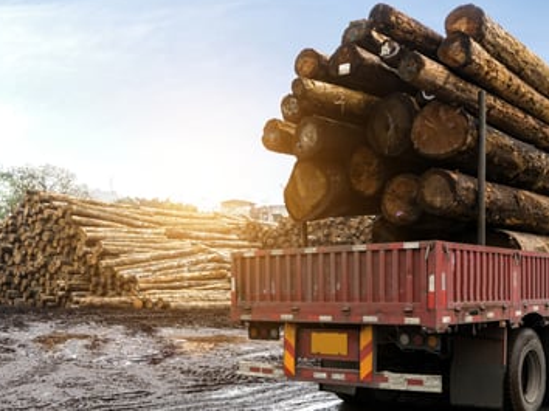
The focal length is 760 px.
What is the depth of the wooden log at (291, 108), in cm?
939.8
